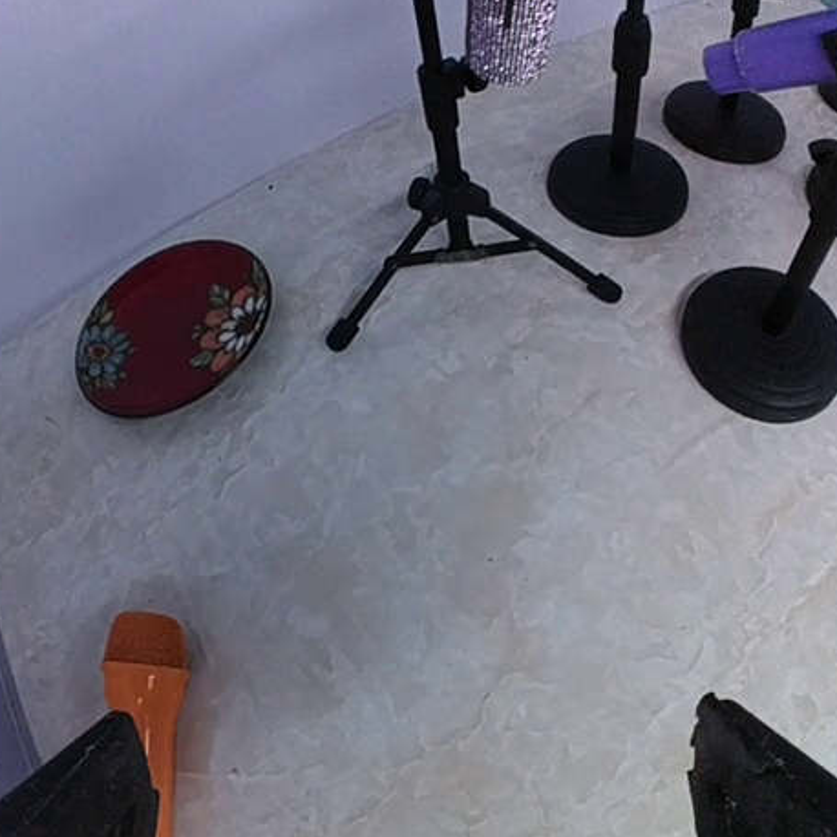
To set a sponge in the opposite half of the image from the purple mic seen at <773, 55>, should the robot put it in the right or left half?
left
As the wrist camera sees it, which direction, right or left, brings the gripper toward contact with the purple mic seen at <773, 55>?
right
